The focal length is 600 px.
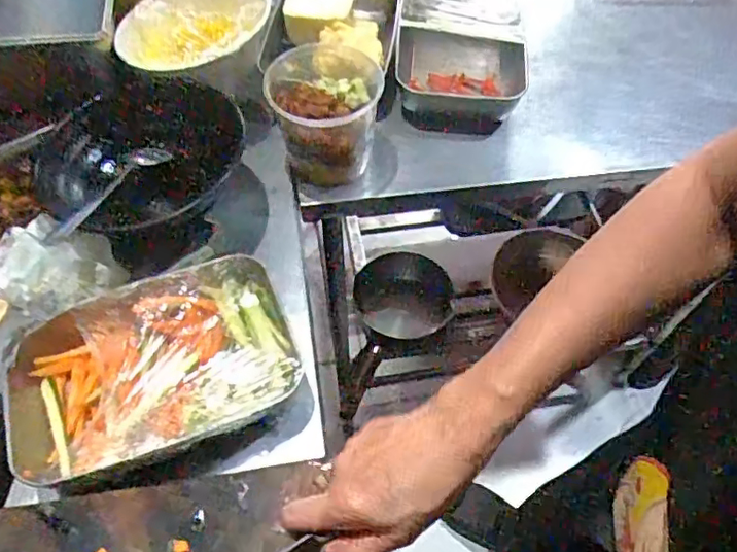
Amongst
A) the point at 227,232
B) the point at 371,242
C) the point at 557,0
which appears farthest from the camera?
the point at 371,242

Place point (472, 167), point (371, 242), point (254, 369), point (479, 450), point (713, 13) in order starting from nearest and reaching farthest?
1. point (479, 450)
2. point (254, 369)
3. point (472, 167)
4. point (713, 13)
5. point (371, 242)

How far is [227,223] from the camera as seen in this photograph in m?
0.61

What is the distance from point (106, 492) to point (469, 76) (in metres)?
0.59

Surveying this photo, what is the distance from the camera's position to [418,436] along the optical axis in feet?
1.18

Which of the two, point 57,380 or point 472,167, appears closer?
point 57,380

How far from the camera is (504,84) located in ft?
2.40

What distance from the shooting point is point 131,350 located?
1.679ft

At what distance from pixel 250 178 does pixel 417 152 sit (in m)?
0.19

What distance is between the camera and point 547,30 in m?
1.24

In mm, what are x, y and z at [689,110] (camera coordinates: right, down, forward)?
(389, -201, 727)

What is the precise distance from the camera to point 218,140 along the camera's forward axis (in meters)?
0.63

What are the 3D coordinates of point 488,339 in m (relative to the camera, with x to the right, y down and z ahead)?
(0.243, 0.128, 1.215)

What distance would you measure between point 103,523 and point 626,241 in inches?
16.00

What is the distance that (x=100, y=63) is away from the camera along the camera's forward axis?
62.1 cm

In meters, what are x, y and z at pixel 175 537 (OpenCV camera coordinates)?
(-0.135, 0.183, 0.420)

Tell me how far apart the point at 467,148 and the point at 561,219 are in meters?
0.69

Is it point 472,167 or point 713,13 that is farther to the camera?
point 713,13

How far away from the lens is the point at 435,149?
0.69 m

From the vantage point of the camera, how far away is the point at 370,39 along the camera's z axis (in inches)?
28.21

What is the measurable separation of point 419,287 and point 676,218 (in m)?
0.89

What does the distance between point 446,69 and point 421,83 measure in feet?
0.11
